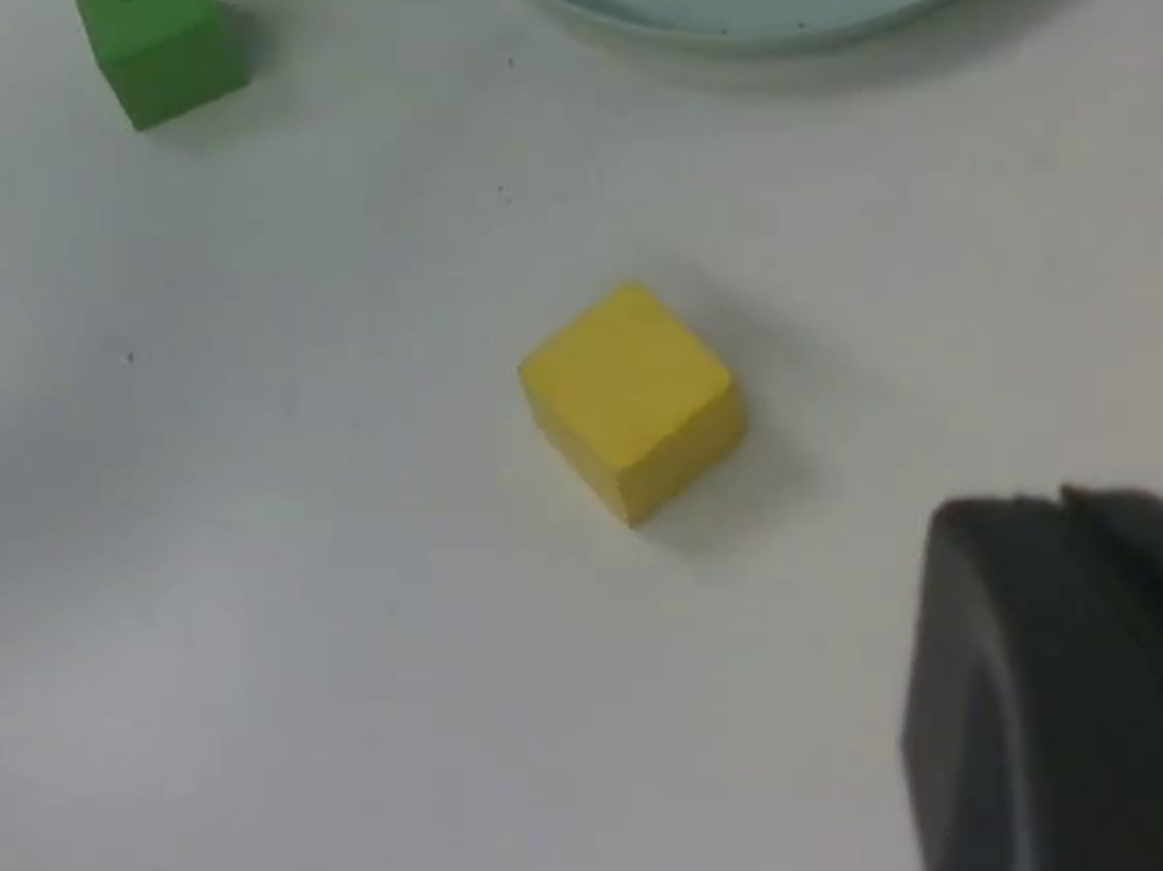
Between the yellow cube at column 638, row 404 and the green cube at column 158, row 25, the one that lies farther from the camera is the green cube.
The estimated width of the yellow cube at column 638, row 404 is 0.039 metres.
